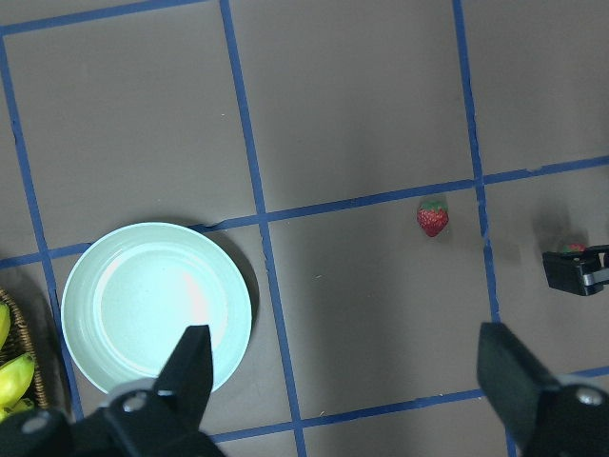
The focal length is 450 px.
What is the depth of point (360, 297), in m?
0.476
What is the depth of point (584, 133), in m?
0.468
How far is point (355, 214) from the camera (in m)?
0.468
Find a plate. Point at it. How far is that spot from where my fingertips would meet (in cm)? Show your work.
Where the fingertips would meet: at (344, 334), depth ≈ 15.9 cm
Plate: at (150, 280), depth ≈ 46.1 cm
Forward = object depth − fingertip depth = 46.1 − 15.9 = 30.2 cm
Right of the fingertips ≈ -17.9 cm
Down from the fingertips ≈ 1.7 cm
Total distance = √(forward² + right² + down²) = √(30.2² + (-17.9)² + 1.7²) = 35.1 cm
